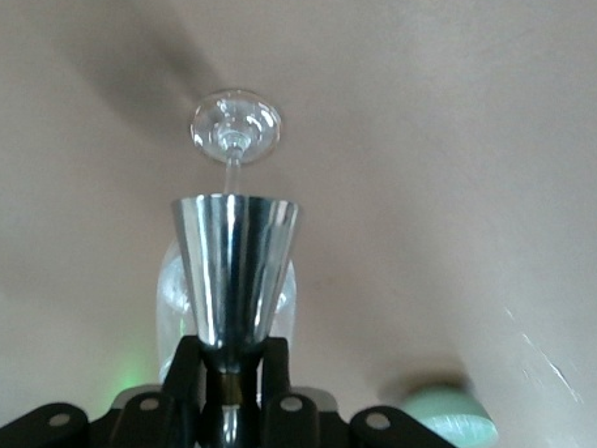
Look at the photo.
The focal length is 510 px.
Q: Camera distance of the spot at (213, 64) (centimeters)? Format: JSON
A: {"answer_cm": 33.6}
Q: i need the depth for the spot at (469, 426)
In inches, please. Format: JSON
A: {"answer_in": 27.9}
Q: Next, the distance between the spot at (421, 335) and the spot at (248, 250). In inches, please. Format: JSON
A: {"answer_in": 20.9}
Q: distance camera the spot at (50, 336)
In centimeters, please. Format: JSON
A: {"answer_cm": 58.9}
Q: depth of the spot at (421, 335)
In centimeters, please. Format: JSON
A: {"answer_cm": 62.6}
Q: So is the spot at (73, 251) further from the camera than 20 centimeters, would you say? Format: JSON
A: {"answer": true}
